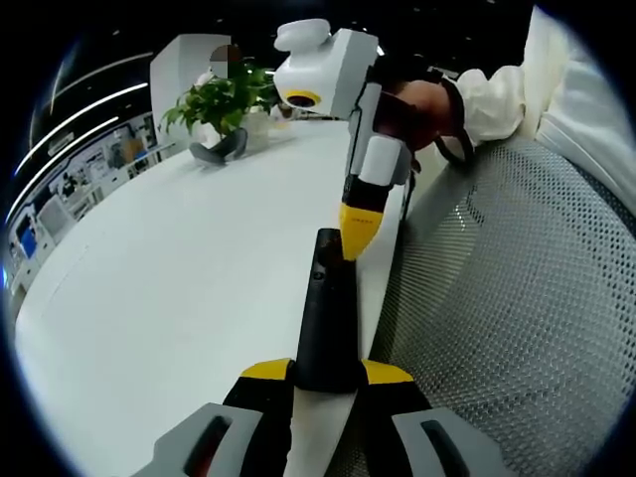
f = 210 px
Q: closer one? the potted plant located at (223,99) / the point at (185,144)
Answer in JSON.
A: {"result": "potted plant located at (223,99)"}
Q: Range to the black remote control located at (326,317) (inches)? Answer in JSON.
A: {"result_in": 5.2}
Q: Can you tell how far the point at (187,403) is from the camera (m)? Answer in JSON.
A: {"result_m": 0.090}
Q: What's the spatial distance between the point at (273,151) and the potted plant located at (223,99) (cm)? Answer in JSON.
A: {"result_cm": 23.0}
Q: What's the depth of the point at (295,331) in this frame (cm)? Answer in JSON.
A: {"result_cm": 14.1}
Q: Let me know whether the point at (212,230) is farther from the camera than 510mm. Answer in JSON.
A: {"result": false}
